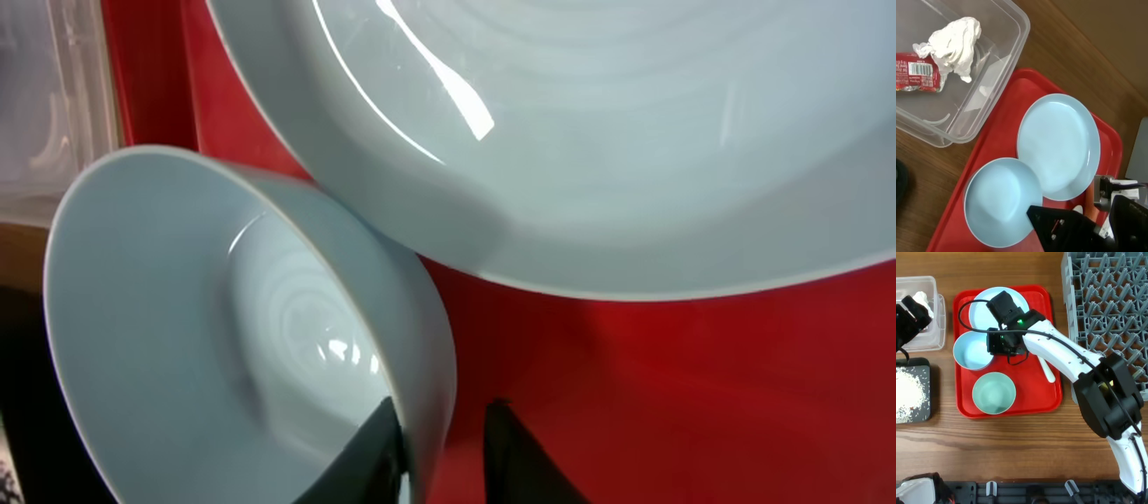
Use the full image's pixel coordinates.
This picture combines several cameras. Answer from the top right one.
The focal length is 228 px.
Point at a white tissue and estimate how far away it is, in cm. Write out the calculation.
Location: (953, 38)
Opposite edges: (942, 28), (971, 79)
Apparent size = sqrt((971 - 942)^2 + (79 - 28)^2) = 59 px
Actual size: about 8.0 cm
Depth = focal length * actual size / apparent size = 228 * 8.0 / 59 = 30.9 cm
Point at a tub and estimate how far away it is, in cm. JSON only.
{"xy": [1002, 63], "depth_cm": 29.3}
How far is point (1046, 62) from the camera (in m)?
0.43
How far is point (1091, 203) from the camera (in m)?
0.41
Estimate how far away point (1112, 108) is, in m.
0.50
